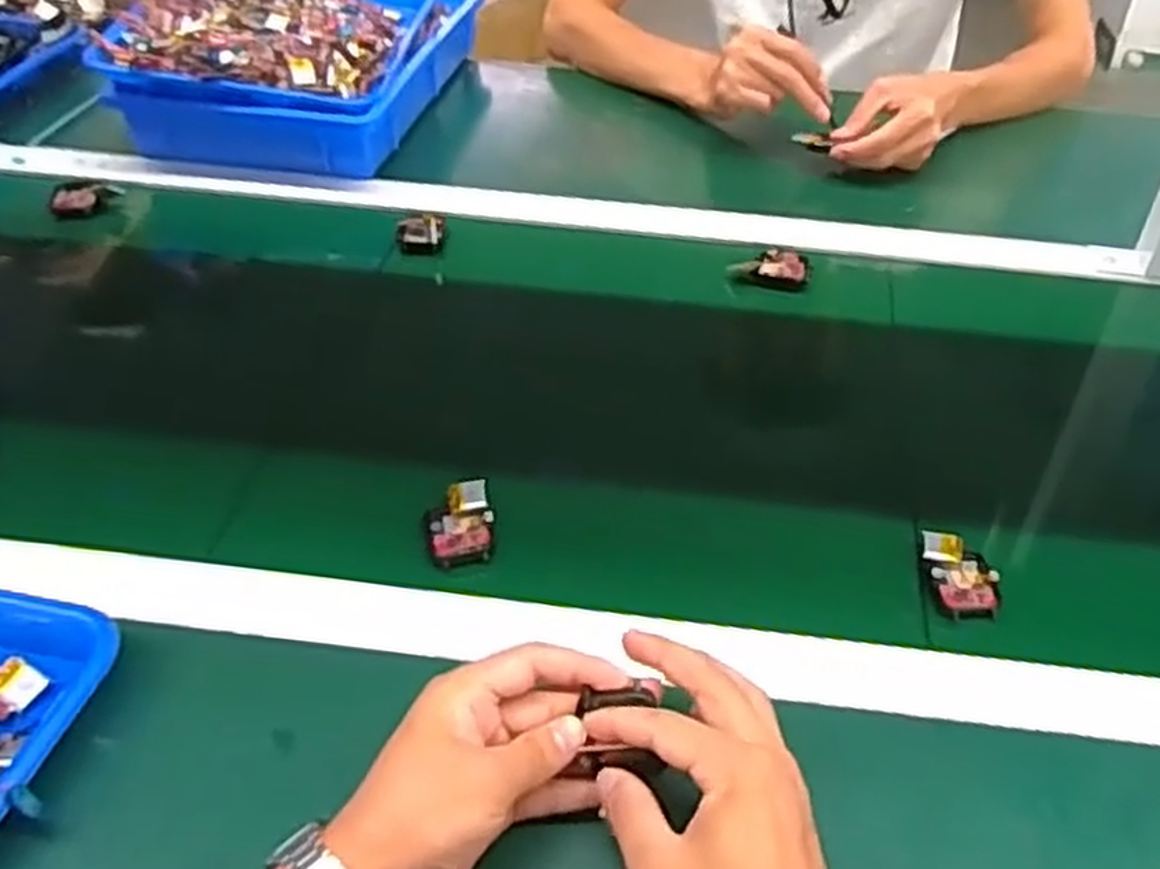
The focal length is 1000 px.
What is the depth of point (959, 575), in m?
0.575
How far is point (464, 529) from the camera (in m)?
0.586
